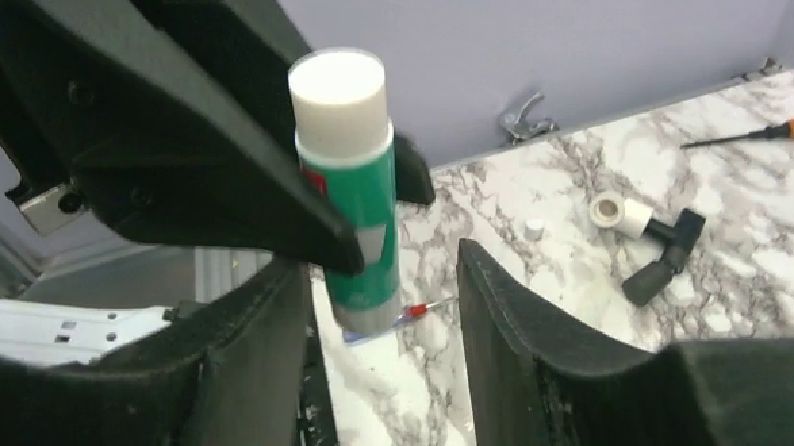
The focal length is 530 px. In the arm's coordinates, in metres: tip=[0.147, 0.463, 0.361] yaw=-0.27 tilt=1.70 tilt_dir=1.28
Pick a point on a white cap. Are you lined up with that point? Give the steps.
White cap: at (336, 83)
Where the gripper would land if lowered straight down: below the image
Offset right in the image ≈ 0.000 m
Offset up in the image ≈ -0.015 m, ignoring height (the point only appears above the landing spot because of the viewpoint)
Image right, in the arm's axes = (cos(yaw), sin(yaw)) = (cos(-0.27), sin(-0.27)) = (0.964, -0.267)
Image up, in the arm's axes = (-sin(yaw), cos(yaw)) = (0.267, 0.964)
Move = offset right × image right + offset up × image up = 0.000 × (0.964, -0.267) + (-0.015) × (0.267, 0.964) = (-0.004, -0.014) m
Goal = tip + move = (0.147, 0.463) + (-0.004, -0.014) = (0.143, 0.449) m
Distance to move = √((-0.004)² + (-0.014)²) = 0.015 m
Lined up (within 0.02 m)? 0.015 < 0.02, so yes
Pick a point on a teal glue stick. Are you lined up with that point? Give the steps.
Teal glue stick: at (344, 133)
Where the gripper would land if lowered straight down: below the image
Offset right in the image ≈ 0.000 m
Offset up in the image ≈ -0.019 m, ignoring height (the point only appears above the landing spot because of the viewpoint)
Image right, in the arm's axes = (cos(yaw), sin(yaw)) = (cos(-0.27), sin(-0.27)) = (0.964, -0.267)
Image up, in the arm's axes = (-sin(yaw), cos(yaw)) = (0.267, 0.964)
Move = offset right × image right + offset up × image up = 0.000 × (0.964, -0.267) + (-0.019) × (0.267, 0.964) = (-0.005, -0.018) m
Goal = tip + move = (0.147, 0.463) + (-0.005, -0.018) = (0.142, 0.445) m
Distance to move = √((-0.005)² + (-0.018)²) = 0.019 m
Lined up (within 0.02 m)? 0.019 < 0.02, so yes
